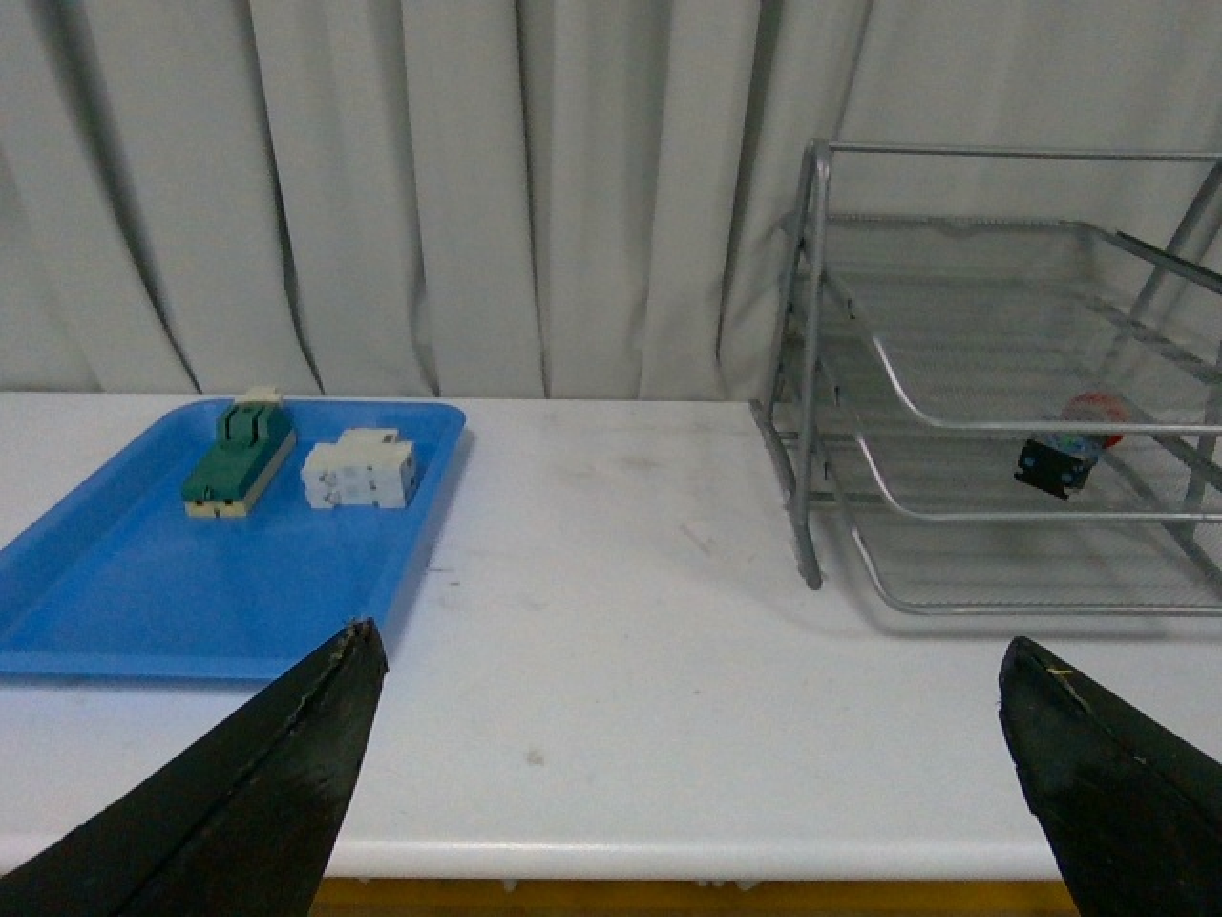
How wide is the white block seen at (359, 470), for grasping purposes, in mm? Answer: approx. 84 mm
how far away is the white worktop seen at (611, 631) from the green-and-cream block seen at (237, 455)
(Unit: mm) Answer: approx. 343 mm
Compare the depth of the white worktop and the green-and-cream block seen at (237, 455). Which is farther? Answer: the green-and-cream block
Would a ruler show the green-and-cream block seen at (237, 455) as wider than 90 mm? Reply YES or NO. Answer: NO
